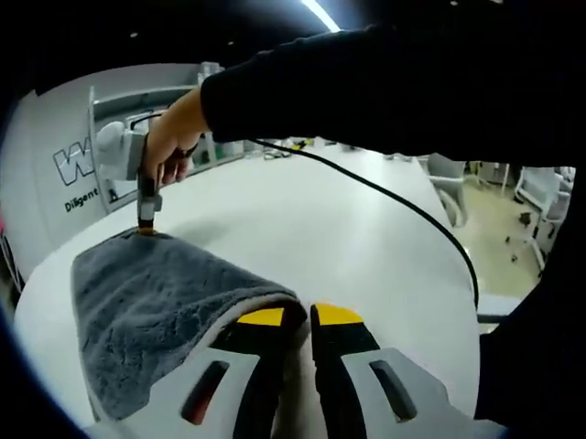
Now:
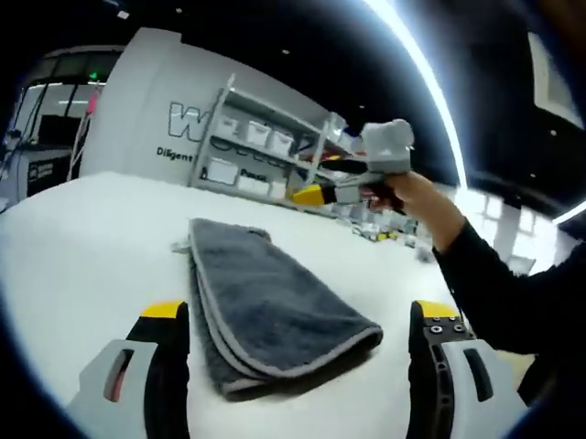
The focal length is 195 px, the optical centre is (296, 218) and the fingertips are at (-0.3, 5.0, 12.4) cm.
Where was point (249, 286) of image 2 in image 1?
[106, 316]
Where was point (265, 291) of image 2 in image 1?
[117, 313]
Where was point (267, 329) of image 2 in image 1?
[120, 371]
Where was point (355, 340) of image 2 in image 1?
[214, 334]
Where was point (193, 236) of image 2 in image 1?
[73, 283]
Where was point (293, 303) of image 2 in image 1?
[148, 314]
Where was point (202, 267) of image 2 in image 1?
[78, 317]
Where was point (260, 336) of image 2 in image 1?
[116, 386]
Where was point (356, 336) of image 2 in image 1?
[214, 326]
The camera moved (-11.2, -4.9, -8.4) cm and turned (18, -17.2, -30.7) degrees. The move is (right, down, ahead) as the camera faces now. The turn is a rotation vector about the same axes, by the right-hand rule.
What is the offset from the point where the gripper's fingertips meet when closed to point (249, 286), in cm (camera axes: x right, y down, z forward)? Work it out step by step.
Same point in image 1: (106, 316)
Lens distortion: too large to triangulate
Estimated depth ≈ 20.9 cm
Right of the camera ≈ -5.3 cm
Down from the camera ≈ 7.8 cm
From the fingertips = (right, down, depth) - fingertips = (-5.3, 7.8, 20.9) - (-0.3, 5.0, 12.4) = (-5.0, 2.8, 8.5) cm
Would closing now pinch that exact spot? no
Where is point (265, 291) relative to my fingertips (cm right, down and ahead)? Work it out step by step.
Same point in image 1: (117, 313)
Lens distortion: too large to triangulate
Estimated depth ≈ 20.8 cm
Right of the camera ≈ -3.5 cm
Down from the camera ≈ 8.2 cm
From the fingertips = (right, down, depth) - fingertips = (-3.5, 8.2, 20.8) - (-0.3, 5.0, 12.4) = (-3.2, 3.2, 8.4) cm
Would closing now pinch that exact spot? no
